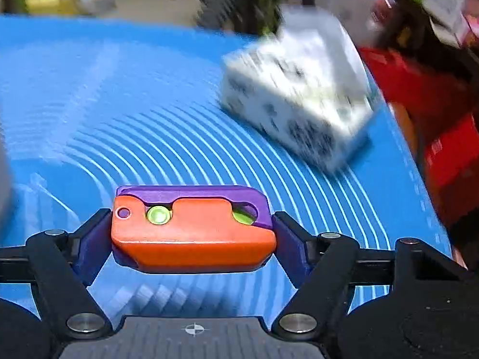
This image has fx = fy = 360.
[INFO] grip width for the toy (centimetres): 3.3
[INFO] larger camera distance the toy or the mat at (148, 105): mat
[INFO] est. length of the toy (centimetres): 5.8
[INFO] the tissue pack depth (from camera) (centimetres): 29.0
